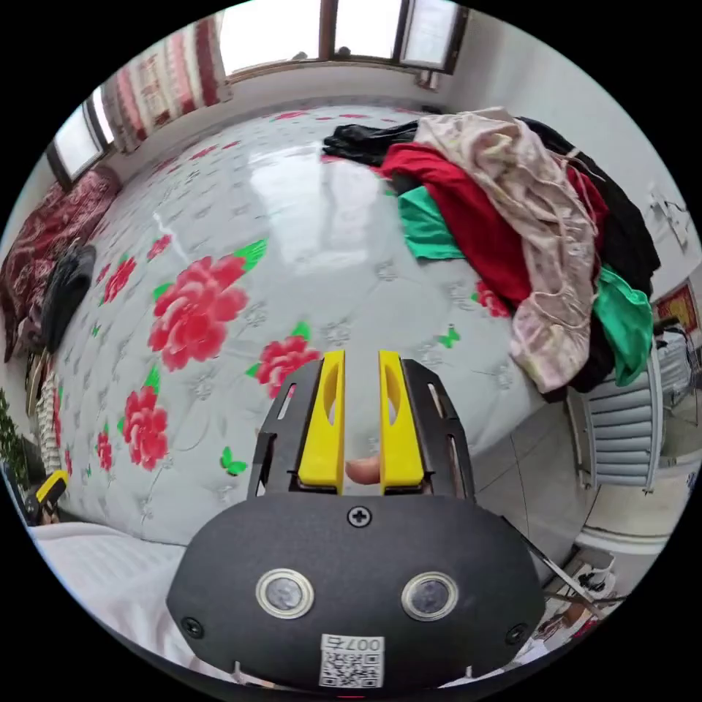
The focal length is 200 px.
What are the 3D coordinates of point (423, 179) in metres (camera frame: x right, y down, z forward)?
(0.116, -0.294, 0.248)

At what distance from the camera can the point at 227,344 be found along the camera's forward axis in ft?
0.727

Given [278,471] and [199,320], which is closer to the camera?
[278,471]

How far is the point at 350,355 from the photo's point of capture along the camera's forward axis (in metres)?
0.224

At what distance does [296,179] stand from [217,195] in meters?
0.193

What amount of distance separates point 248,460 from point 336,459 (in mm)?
177

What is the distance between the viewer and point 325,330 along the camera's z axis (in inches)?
9.02

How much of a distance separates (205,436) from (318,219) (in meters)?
0.344

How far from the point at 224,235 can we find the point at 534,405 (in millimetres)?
560

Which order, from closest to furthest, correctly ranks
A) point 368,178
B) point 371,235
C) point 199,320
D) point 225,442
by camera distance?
point 225,442 → point 199,320 → point 371,235 → point 368,178

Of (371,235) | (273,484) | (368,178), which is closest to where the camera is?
(273,484)

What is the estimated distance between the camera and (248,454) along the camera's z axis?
0.617ft

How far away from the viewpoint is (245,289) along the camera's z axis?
0.795 feet

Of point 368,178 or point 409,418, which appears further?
point 368,178

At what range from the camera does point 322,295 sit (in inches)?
9.50

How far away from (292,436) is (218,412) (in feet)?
0.606

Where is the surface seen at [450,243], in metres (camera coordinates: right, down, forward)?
(0.154, -0.181, 0.273)

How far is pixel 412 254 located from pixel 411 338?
0.132m

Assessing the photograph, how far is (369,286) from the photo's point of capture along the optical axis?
0.248 meters

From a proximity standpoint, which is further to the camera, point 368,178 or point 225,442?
point 368,178

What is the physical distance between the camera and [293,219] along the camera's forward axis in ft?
0.927

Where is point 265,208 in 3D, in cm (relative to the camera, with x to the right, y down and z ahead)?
(-15.7, -27.4, 29.5)

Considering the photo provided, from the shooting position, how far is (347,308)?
23.8 centimetres
